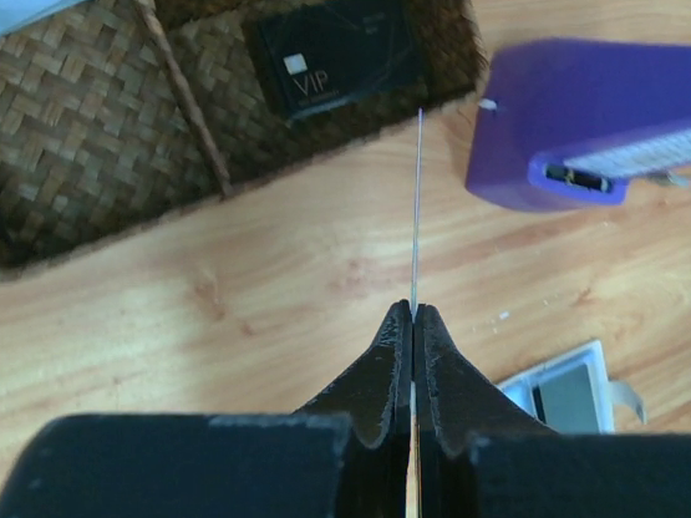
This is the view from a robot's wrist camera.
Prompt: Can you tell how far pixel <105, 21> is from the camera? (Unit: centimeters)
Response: 30.2 cm

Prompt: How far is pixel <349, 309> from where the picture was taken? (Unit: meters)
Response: 0.361 m

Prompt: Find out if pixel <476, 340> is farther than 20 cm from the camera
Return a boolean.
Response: true

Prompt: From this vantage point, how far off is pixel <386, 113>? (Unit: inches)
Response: 13.8 in

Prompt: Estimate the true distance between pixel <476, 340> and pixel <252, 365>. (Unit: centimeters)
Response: 16.0 cm

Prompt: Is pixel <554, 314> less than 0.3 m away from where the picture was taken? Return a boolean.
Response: false

